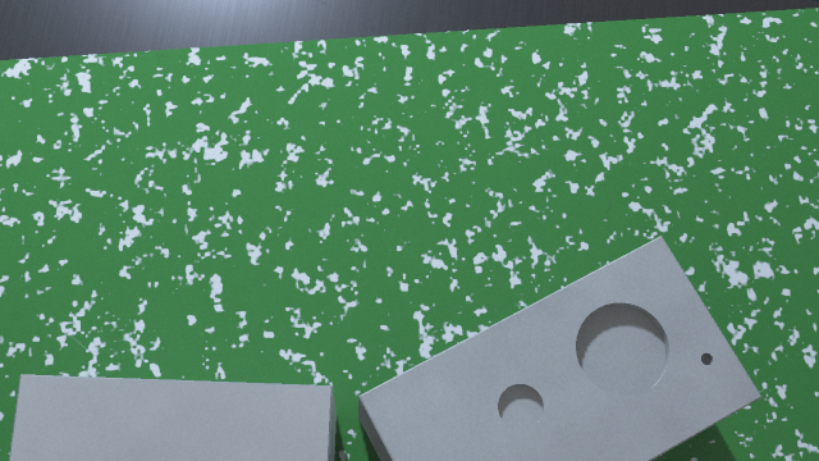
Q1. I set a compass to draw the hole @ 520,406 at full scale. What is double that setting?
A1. Approximately 1.5 cm

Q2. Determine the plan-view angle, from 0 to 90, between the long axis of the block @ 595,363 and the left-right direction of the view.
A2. Approximately 28°

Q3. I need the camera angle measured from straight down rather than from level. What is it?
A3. Approximately 17°

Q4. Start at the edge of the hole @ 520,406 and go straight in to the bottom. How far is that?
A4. Approximately 0.3 cm

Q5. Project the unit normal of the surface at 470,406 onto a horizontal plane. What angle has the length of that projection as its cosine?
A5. Approximately 90°

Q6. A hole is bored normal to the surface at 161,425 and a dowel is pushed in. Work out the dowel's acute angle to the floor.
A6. Approximately 90°

